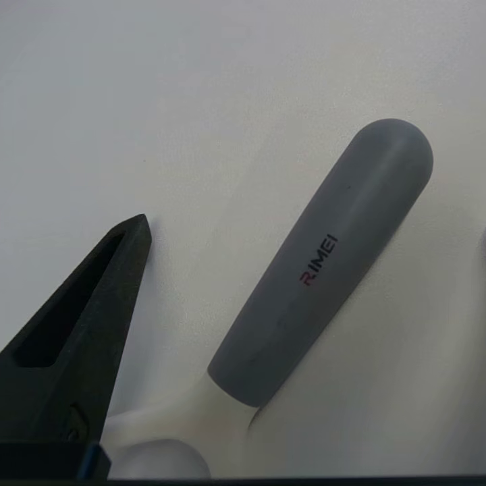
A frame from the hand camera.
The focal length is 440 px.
How long is the handle at its longest point?
(A) 4.6 cm (B) 8.8 cm (C) 31.7 cm (D) 16.7 cm
Answer: B
From where this photo was taken, how far away is the handle?
(A) 11.4 cm (B) 18.9 cm
Answer: A
How far should the jaws open to grab the handle?
Answer: 2.3 cm
